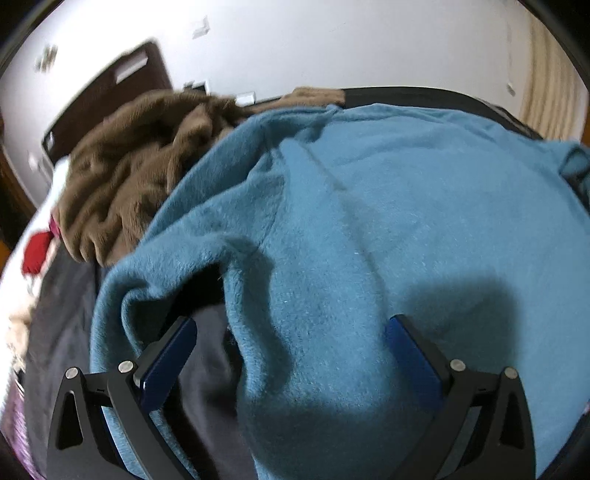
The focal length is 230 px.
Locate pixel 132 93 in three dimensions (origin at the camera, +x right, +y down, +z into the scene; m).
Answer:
(-0.881, -0.878, 0.797)

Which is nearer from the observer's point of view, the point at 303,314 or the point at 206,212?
the point at 303,314

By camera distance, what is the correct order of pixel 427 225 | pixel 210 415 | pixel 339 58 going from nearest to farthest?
pixel 210 415
pixel 427 225
pixel 339 58

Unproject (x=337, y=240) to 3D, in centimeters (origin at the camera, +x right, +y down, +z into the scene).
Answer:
(3.1, -0.7, 14.7)

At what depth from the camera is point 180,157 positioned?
6.98 inches

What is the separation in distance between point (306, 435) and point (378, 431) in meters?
0.04

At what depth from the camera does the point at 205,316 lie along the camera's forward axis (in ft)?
0.46

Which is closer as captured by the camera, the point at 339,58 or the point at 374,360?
the point at 374,360

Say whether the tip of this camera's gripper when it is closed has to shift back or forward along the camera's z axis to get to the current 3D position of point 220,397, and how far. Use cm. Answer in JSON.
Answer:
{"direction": "back", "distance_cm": 2.3}

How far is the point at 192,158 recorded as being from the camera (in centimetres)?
19.0

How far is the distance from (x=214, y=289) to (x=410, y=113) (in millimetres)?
371

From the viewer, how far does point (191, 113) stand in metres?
0.21

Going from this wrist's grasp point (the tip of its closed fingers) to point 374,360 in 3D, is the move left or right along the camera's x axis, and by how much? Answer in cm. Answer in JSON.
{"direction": "right", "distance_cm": 4.3}

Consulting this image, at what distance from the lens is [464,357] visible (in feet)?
0.29

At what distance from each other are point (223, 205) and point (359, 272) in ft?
0.35

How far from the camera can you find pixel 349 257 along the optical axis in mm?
137

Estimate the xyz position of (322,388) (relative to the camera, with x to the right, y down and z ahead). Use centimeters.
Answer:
(1.6, 6.9, 9.8)

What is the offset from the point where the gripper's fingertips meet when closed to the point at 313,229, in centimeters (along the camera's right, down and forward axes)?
(1.6, -4.9, 2.5)

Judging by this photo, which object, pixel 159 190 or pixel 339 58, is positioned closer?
pixel 159 190

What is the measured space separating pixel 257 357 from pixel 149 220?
12.8 centimetres

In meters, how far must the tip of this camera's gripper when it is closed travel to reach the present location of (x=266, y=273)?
0.03

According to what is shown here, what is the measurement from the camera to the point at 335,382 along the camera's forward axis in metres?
0.10

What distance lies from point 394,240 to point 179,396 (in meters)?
0.17

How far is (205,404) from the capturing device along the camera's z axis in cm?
10.5

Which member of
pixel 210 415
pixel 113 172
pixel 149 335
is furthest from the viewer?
pixel 113 172

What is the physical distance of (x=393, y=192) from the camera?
0.17 meters

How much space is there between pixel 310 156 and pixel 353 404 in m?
0.21
